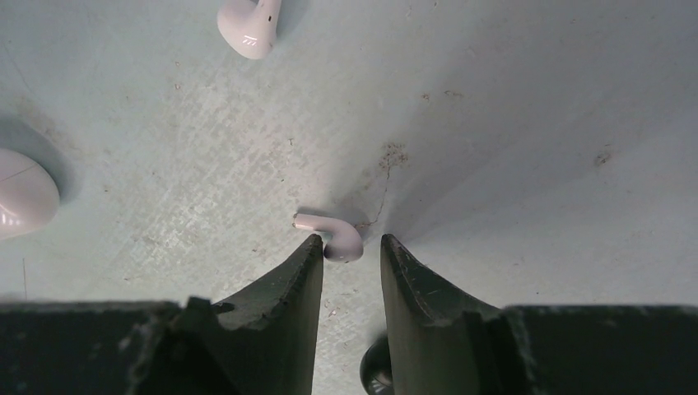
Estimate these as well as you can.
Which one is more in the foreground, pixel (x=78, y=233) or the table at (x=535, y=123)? The table at (x=535, y=123).
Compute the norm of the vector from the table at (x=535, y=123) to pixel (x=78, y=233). 21.2 centimetres.
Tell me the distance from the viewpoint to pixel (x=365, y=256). 15.6 centimetres.
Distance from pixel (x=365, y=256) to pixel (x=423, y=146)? 5.6 centimetres.
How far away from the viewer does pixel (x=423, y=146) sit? 12.7 centimetres.
